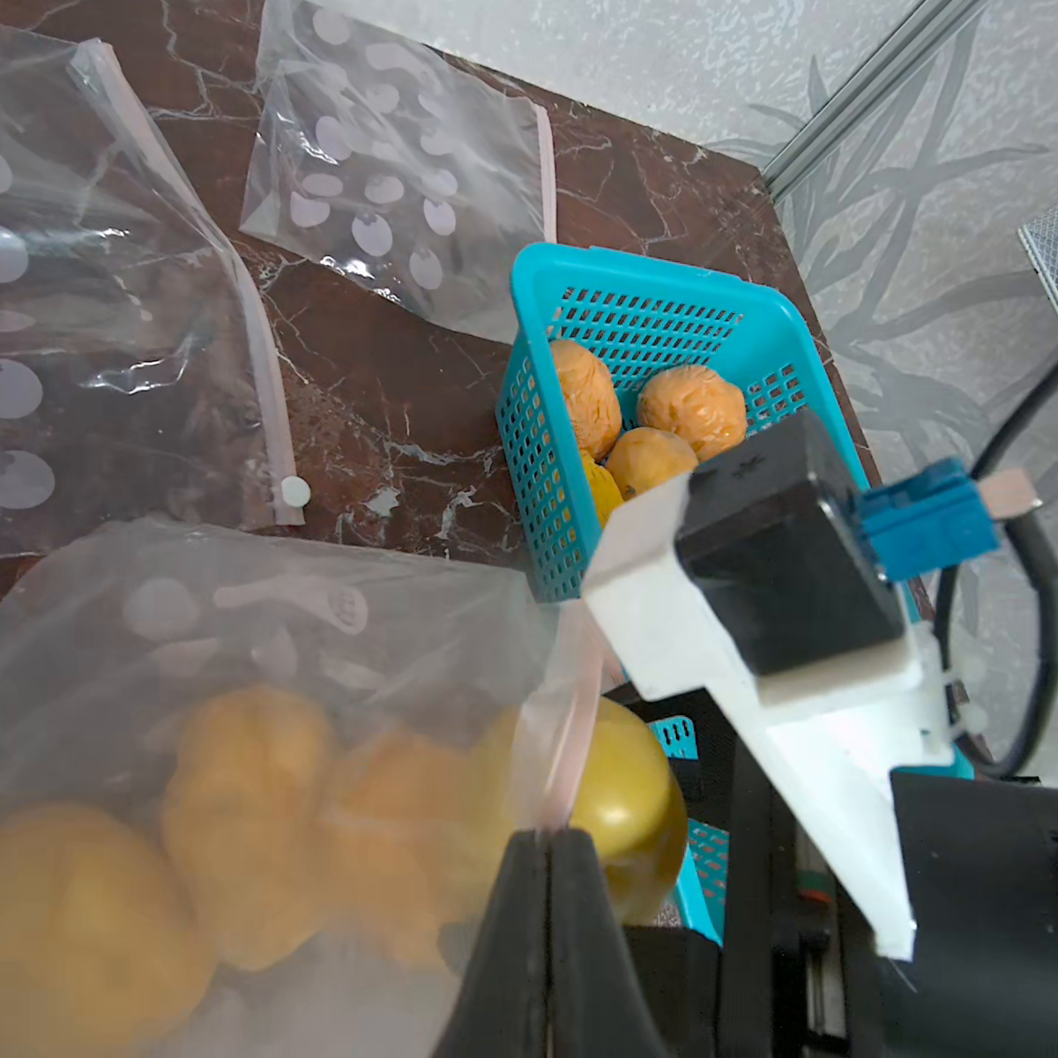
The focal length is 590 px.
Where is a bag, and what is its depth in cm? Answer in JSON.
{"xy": [398, 167], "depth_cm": 39.7}
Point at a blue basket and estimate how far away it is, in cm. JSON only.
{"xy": [651, 314], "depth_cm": 39.7}
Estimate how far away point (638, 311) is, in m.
0.389
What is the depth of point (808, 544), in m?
0.084
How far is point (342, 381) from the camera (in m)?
0.353
